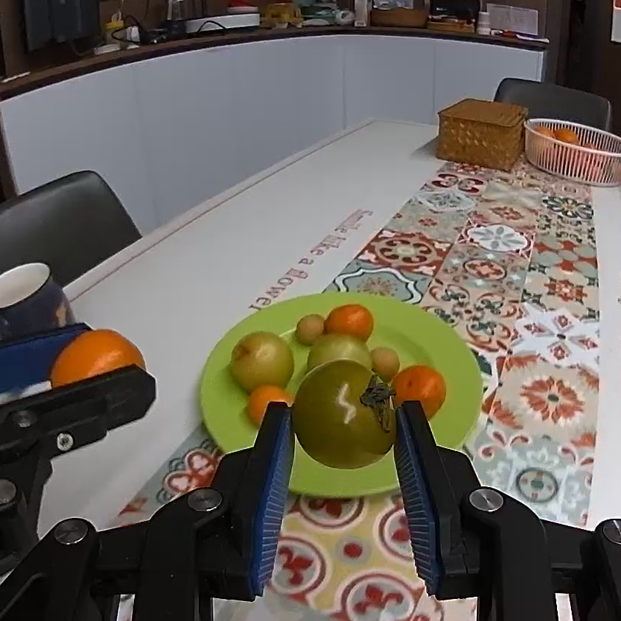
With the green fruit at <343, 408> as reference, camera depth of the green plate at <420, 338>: farther.
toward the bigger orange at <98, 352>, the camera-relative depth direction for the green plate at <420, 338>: closer
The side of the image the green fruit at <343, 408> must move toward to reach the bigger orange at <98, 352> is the left.
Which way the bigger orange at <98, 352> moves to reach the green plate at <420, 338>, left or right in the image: right.
